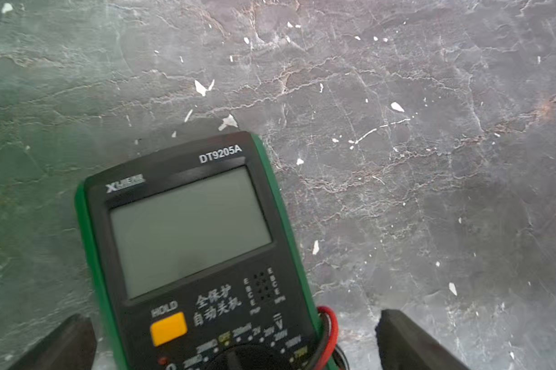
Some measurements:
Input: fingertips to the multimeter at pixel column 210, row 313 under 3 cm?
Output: yes
